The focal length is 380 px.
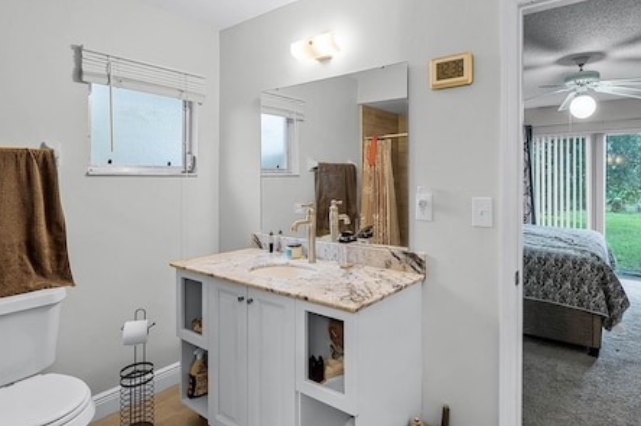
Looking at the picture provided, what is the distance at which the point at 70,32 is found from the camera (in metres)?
2.16

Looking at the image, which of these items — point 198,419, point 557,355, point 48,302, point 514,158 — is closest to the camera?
point 514,158

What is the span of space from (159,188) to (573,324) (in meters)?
3.19

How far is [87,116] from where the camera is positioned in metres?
2.27

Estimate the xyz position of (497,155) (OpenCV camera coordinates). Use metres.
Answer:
(0.77, -0.25, 1.56)

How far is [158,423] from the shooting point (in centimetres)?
233

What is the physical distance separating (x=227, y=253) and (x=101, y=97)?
1.18 metres

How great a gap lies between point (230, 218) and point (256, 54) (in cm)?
115

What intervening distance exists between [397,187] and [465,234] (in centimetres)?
42

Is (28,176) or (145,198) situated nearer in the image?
(28,176)

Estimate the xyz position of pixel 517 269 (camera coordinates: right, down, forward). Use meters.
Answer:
(0.87, 0.24, 1.62)

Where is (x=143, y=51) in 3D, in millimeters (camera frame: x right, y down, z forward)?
(-1084, -1017, 2426)

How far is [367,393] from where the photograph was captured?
5.04ft

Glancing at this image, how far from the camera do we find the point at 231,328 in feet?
6.40

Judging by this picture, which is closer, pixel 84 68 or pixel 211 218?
pixel 84 68

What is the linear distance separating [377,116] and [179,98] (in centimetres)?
143

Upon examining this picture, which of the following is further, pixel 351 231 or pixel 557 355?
pixel 557 355

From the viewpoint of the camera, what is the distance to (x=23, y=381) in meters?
1.89

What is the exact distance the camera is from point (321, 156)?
224 centimetres

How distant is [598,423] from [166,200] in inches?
113

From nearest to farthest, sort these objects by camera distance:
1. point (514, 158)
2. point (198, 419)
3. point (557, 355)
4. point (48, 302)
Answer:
1. point (514, 158)
2. point (48, 302)
3. point (198, 419)
4. point (557, 355)

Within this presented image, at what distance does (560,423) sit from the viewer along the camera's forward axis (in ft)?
6.85

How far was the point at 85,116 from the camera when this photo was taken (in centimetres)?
227
